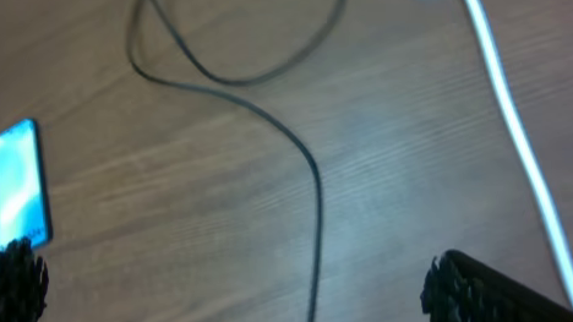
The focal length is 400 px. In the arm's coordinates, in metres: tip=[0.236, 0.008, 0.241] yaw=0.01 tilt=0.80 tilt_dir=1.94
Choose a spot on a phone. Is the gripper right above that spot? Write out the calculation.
Phone: pixel (21, 212)
Where the gripper would land: (353, 257)
Gap right in the picture ≈ -0.369 m
Gap up in the picture ≈ 0.046 m
Picture right, in the arm's axes = (cos(yaw), sin(yaw)) = (cos(0.01), sin(0.01)) = (1.000, 0.010)
Picture up, in the arm's axes = (-sin(yaw), cos(yaw)) = (-0.010, 1.000)
Move = gap right × picture right + gap up × picture up = -0.369 × (1.000, 0.010) + 0.046 × (-0.010, 1.000) = (-0.369, 0.042) m
New position = tip + move = (0.236, 0.008) + (-0.369, 0.042) = (-0.133, 0.050) m
Length of the move = √((-0.369)² + 0.042²) = 0.371 m
Lined up (within 0.02 m)? 0.371 ≥ 0.02, so no
